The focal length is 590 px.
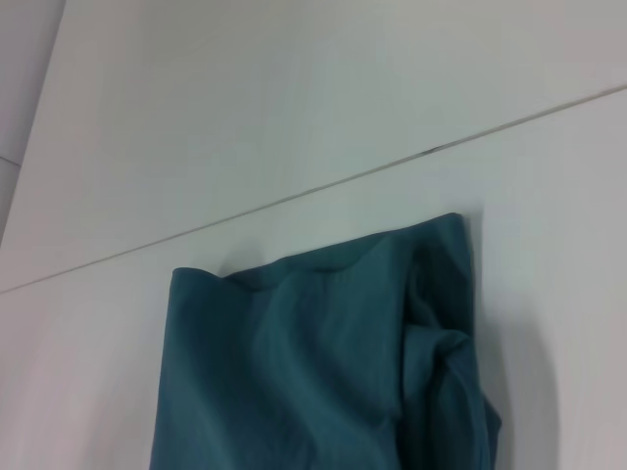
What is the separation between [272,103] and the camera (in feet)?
1.837

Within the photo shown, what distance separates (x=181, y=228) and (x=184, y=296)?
13.9 centimetres

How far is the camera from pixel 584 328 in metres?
0.309

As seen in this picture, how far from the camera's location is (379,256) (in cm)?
40.5

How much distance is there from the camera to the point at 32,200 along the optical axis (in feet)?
2.789

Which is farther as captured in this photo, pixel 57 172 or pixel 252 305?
pixel 57 172

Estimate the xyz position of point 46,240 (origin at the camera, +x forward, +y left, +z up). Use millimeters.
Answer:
(774, 352, -3)

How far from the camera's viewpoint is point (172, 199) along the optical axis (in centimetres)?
61.5

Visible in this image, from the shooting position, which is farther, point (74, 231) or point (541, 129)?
point (74, 231)

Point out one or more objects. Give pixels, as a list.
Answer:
- shirt (313, 363)

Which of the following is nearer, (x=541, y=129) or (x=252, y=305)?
(x=541, y=129)

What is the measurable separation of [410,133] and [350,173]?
5.7 centimetres

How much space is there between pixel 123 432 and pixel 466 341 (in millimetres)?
337

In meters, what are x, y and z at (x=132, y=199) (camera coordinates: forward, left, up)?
(0.669, 0.209, 0.044)

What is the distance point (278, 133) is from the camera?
21.16 inches

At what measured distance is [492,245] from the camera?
1.182 ft

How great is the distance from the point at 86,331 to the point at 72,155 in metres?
0.297

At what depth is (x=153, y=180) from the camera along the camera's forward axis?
2.145 feet
